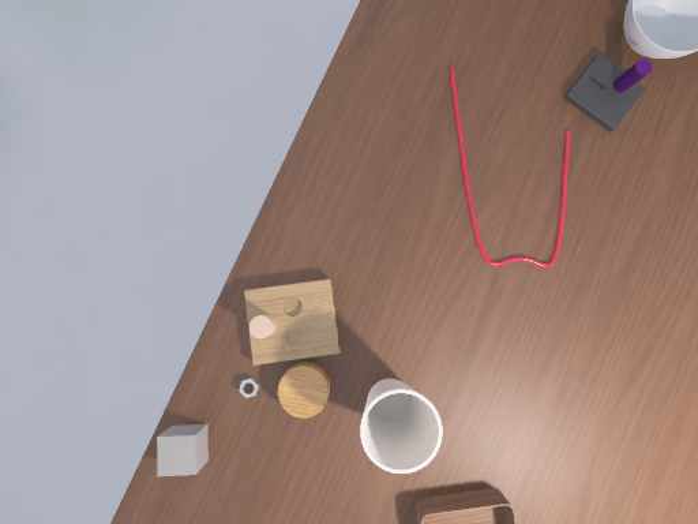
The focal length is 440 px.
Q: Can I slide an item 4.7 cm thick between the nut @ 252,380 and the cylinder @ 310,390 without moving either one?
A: No
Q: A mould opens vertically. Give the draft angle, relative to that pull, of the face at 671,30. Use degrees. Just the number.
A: 88
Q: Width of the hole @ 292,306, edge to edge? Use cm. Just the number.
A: 2.2
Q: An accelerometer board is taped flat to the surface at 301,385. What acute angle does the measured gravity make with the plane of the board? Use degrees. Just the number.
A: 90
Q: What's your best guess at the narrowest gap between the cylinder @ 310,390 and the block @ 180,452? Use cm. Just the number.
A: 9.0
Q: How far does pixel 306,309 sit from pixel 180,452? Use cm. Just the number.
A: 19.6
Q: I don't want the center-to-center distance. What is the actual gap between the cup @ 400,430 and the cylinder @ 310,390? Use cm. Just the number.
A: 4.1
